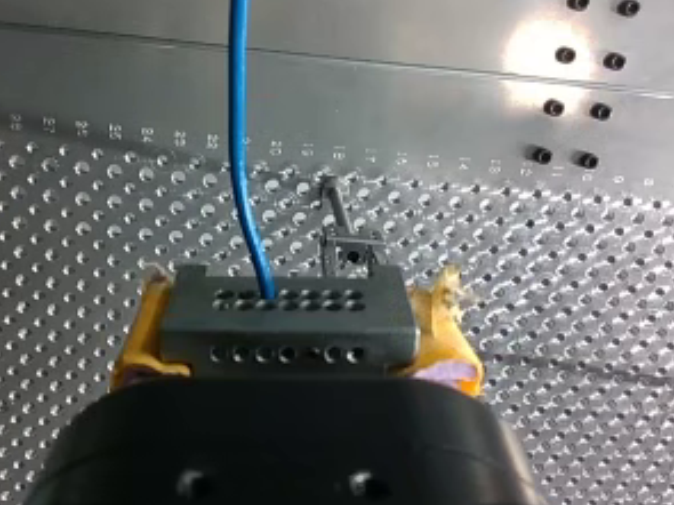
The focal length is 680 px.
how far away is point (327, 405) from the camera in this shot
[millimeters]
84 mm
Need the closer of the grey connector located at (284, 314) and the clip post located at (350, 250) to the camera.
The grey connector
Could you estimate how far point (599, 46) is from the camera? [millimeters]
426 mm
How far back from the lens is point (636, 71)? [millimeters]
433 mm
